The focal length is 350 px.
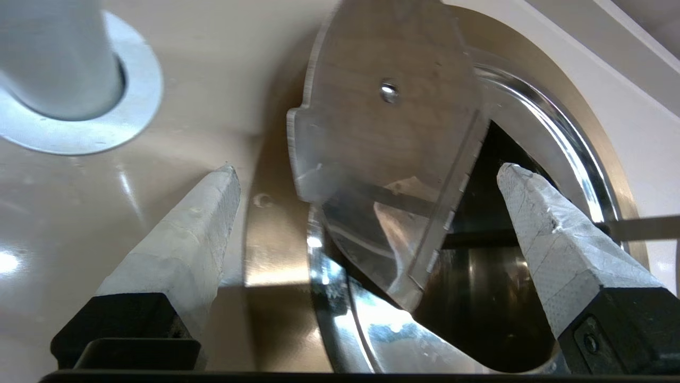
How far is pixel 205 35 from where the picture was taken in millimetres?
152

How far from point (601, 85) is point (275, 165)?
0.29 metres

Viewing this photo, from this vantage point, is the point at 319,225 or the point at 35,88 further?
the point at 319,225

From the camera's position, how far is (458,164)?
18.4 centimetres

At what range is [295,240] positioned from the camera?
0.15 m

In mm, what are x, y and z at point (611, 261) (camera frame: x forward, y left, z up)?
(87, -69, -17)

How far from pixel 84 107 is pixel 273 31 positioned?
0.09 metres

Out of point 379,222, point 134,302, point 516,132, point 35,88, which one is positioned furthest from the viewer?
point 516,132

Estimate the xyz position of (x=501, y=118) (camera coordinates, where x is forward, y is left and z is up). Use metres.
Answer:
(0.215, -0.101, 0.048)

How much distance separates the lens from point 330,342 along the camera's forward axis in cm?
14.5

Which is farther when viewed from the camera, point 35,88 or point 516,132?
point 516,132

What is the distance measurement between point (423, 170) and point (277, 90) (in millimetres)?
80

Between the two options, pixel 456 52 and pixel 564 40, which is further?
pixel 564 40

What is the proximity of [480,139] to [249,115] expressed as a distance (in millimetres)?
128

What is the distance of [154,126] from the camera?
0.14 metres

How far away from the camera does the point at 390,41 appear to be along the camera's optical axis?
0.467 feet

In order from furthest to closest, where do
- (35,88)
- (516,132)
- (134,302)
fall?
(516,132) > (35,88) > (134,302)

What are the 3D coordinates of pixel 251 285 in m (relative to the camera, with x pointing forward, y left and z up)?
(0.139, 0.036, -0.036)

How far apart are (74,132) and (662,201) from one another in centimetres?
41.6

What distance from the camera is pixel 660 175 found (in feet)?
1.00

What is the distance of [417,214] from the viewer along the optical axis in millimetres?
167

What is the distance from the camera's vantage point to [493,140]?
21.1 centimetres

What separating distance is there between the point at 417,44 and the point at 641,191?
262 millimetres
